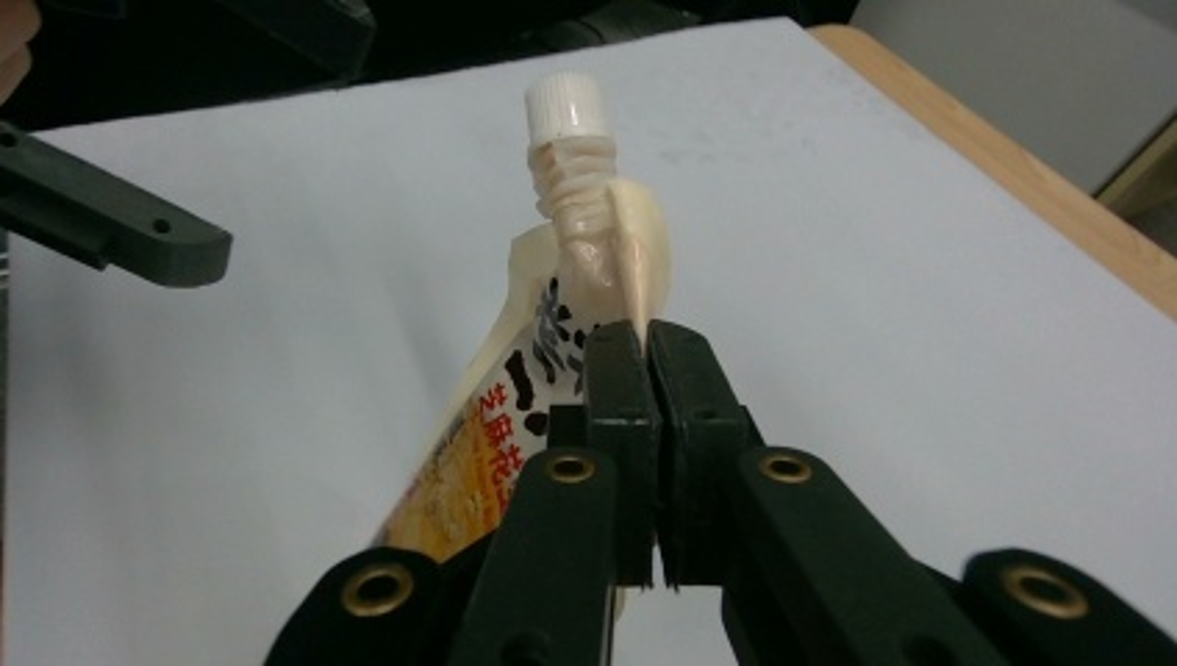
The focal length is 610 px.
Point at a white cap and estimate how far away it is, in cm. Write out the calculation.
Location: (564, 106)
Endpoints: (529, 112), (600, 101)
Size in the image = sqrt((600 - 529)**2 + (112 - 101)**2) = 72 px
Actual size ~ 1.6 cm
Depth = focal length * actual size / size in the image = 610 * 1.6 / 72 = 13.6 cm
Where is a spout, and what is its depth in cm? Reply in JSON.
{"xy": [576, 165], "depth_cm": 12.3}
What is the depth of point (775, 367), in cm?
26.8
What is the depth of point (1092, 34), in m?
1.079
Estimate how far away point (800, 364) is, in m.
0.270
